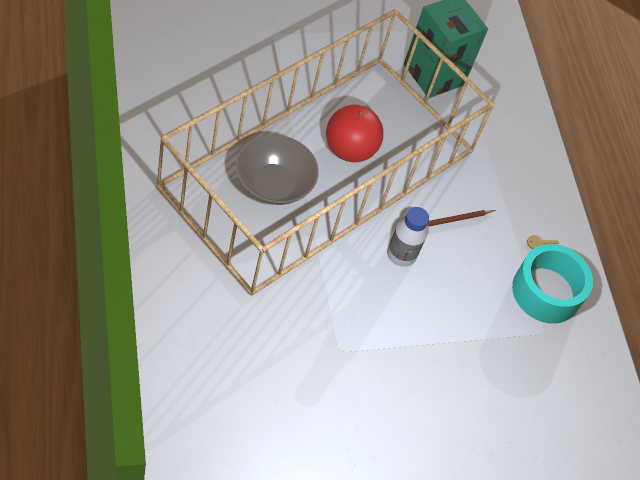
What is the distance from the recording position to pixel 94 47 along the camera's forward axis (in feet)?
3.165

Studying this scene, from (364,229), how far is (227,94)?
292 millimetres

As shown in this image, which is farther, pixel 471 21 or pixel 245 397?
pixel 471 21

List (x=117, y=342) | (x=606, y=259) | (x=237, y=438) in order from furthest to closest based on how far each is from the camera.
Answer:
(x=606, y=259)
(x=237, y=438)
(x=117, y=342)

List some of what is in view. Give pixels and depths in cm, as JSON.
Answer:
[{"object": "bottle", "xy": [409, 237], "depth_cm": 152.4}, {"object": "bowl", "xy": [277, 169], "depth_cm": 162.8}]

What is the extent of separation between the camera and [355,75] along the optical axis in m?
1.742

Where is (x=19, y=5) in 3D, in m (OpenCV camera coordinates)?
(-0.672, -0.524, 2.589)

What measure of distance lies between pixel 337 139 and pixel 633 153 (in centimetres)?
125.8

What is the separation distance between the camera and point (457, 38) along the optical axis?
5.405 feet

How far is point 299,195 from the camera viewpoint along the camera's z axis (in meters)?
1.594

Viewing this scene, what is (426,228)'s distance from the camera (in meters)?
1.528

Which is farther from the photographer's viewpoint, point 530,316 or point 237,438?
point 530,316

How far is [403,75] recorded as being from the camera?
5.702 ft

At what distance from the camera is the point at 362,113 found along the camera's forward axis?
161.5 centimetres

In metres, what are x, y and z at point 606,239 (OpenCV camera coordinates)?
(0.622, -0.001, 2.513)

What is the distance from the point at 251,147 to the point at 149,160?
0.467 ft

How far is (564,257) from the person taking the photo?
158.6 cm

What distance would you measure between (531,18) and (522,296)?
1.438 m
